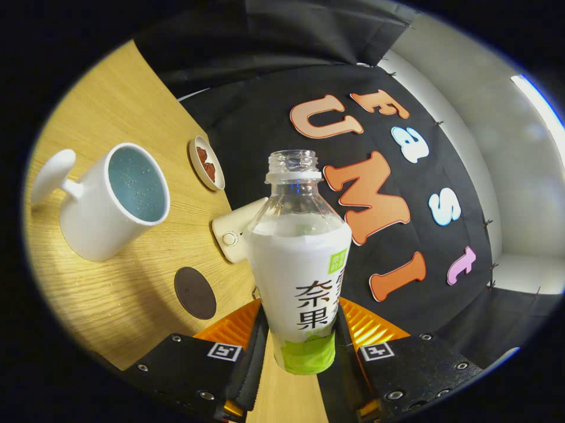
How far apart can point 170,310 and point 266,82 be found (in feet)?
3.77

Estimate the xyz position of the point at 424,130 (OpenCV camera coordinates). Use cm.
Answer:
(82.4, -57.8, 82.6)

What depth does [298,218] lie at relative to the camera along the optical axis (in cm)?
8.8

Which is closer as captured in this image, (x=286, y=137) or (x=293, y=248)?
(x=293, y=248)

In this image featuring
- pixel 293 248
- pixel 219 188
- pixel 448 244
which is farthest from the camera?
pixel 448 244

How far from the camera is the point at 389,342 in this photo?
59mm

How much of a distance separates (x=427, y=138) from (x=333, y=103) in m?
0.60

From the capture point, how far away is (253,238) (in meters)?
0.09

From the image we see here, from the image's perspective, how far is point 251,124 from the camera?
782mm

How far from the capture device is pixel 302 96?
81.1cm

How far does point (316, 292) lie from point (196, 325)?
0.25 metres

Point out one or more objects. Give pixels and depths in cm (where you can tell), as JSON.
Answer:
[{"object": "white ceramic cup", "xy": [112, 202]}, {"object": "uncapped bottle", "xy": [301, 264], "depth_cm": 8.1}, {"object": "round brown coaster", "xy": [195, 292], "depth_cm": 27.0}]

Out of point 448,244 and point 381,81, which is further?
point 381,81

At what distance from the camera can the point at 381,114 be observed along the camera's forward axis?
2.663ft

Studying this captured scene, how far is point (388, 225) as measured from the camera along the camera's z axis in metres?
0.68

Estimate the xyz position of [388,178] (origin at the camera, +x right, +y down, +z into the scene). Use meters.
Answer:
(0.445, -0.165, 0.724)

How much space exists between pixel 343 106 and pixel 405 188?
56.1 centimetres

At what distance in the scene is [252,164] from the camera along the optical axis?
0.75 metres
